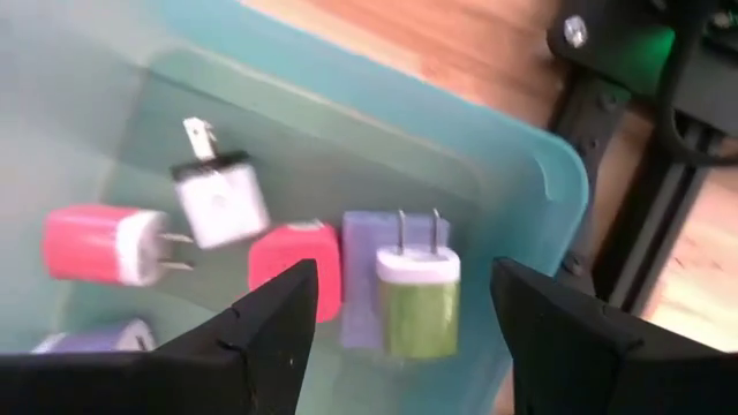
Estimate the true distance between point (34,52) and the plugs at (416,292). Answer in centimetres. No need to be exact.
19
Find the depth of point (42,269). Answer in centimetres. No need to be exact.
18
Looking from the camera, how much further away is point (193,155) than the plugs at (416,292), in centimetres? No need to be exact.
4
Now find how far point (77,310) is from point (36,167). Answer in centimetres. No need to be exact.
7
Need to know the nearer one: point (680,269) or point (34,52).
point (34,52)
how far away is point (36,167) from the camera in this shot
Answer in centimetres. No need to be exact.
17
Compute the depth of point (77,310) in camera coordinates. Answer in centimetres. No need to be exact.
18
